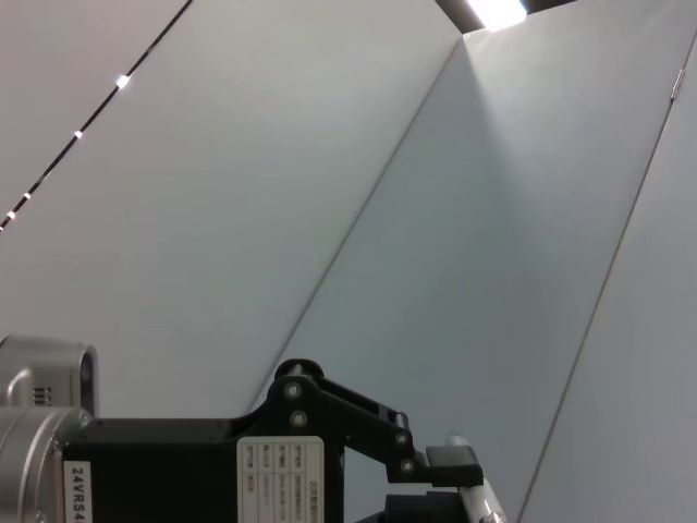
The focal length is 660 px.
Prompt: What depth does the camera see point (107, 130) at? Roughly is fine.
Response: 75 centimetres

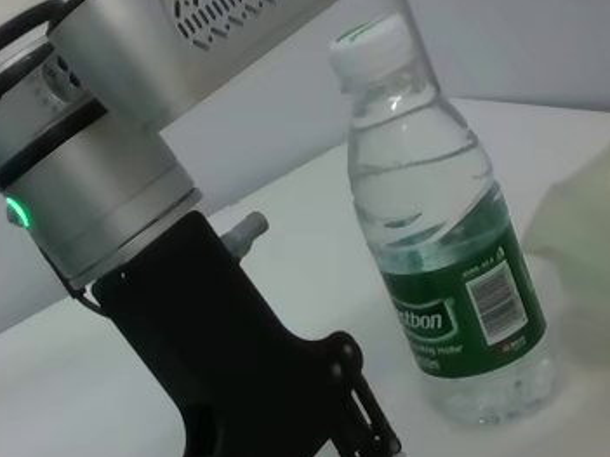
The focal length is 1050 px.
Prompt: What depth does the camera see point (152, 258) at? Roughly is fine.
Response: 34 centimetres

